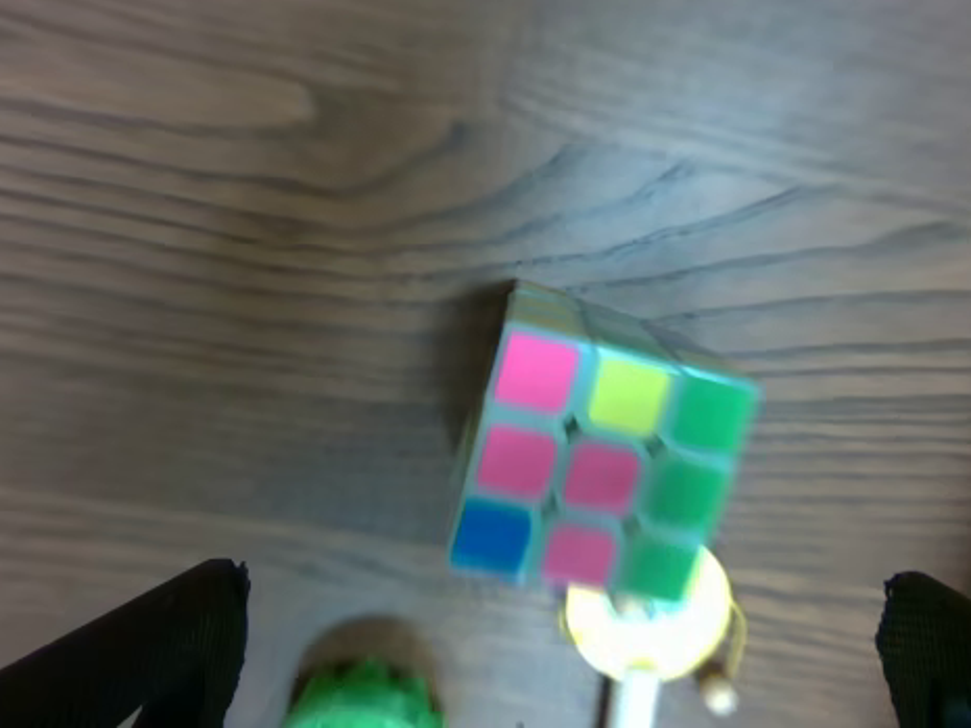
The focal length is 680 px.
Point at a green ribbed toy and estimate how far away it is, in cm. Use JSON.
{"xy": [360, 697], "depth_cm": 19.6}
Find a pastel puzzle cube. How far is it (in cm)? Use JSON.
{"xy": [610, 426], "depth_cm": 14.1}
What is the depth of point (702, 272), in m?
0.194
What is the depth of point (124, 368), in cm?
18.4
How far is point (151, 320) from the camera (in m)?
0.182
